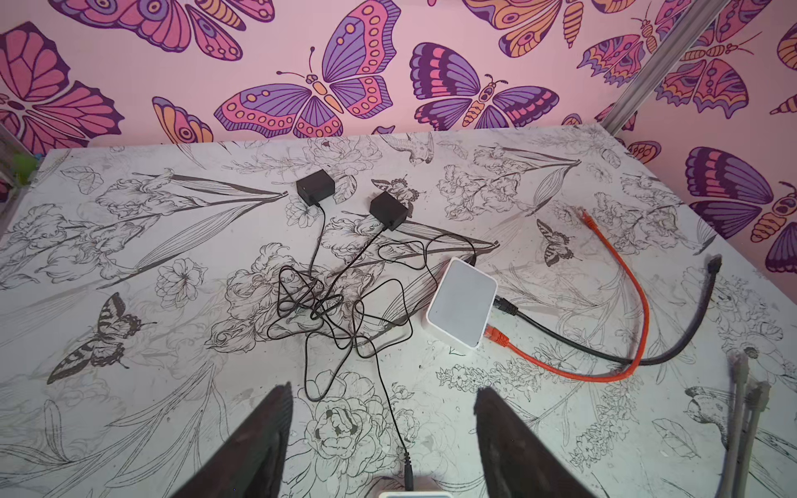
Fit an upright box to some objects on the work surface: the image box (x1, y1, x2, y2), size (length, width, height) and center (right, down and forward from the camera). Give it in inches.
- black power adapter: [369, 191, 408, 231]; [2.0, 1.4, 1.0]; [-0.6, -2.0, 16.8] in
- black power adapter: [296, 170, 335, 206]; [2.0, 1.5, 1.0]; [-5.0, -3.3, 16.8] in

